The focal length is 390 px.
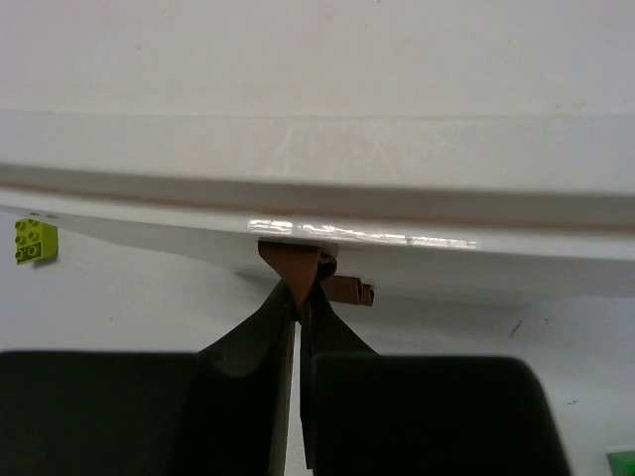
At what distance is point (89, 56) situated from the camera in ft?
0.38

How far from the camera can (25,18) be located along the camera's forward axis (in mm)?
124

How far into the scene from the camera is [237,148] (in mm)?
87

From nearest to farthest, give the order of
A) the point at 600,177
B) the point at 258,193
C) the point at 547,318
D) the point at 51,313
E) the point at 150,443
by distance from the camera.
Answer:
the point at 150,443 < the point at 600,177 < the point at 258,193 < the point at 547,318 < the point at 51,313

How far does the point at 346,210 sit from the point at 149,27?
8.3 cm

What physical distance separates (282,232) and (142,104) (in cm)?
5.6

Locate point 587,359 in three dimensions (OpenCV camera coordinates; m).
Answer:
(0.192, 0.082, 0.274)

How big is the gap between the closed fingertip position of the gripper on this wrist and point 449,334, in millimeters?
191

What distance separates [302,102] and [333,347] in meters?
0.06

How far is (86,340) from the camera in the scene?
0.37m

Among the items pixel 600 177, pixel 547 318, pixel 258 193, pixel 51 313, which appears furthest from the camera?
pixel 51 313

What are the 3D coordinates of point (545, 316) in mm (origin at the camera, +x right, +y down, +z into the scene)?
(169, 54, 286)

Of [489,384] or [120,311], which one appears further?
[120,311]

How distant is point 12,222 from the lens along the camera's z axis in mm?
423

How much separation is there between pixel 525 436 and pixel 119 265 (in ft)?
1.34

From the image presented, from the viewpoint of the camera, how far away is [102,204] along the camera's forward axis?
0.11m

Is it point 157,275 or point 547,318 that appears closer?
point 547,318

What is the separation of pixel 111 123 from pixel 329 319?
0.242ft

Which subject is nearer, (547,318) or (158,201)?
(158,201)

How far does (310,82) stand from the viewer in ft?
0.33

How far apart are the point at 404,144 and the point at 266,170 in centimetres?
2.9

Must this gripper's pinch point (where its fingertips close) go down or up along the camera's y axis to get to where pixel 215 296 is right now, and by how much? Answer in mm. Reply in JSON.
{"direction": "down", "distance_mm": 30}

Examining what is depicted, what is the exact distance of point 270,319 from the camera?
10.0 cm

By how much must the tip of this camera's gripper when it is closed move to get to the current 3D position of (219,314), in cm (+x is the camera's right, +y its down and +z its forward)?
(-8.1, 4.6, 19.5)

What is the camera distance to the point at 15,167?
0.10m

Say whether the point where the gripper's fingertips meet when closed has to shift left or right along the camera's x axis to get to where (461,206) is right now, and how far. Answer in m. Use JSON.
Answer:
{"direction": "right", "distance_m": 0.036}

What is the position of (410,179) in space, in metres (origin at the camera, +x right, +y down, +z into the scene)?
(0.018, -0.013, 0.077)
